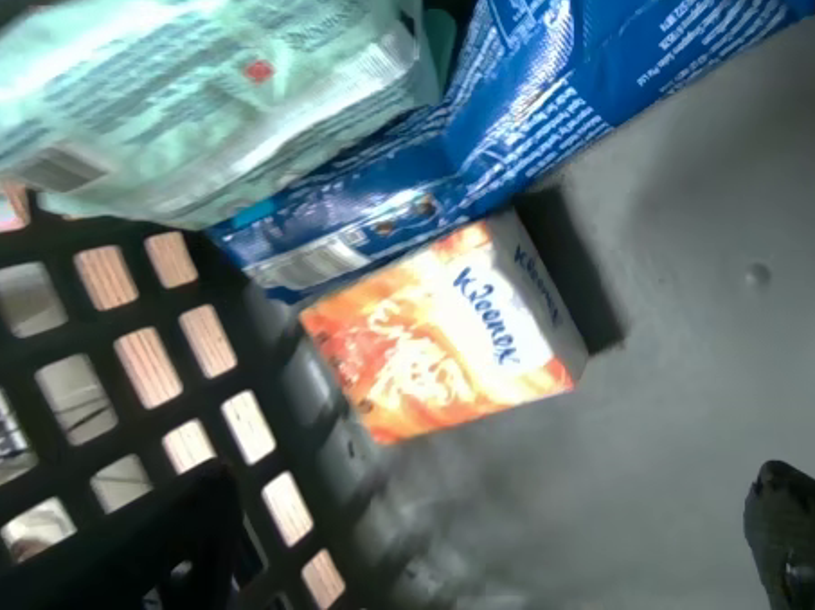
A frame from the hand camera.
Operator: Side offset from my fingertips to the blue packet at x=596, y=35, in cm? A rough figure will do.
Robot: Right 2 centimetres
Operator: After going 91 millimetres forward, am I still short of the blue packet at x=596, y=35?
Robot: No
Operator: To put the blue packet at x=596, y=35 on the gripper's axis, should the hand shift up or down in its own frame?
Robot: Up
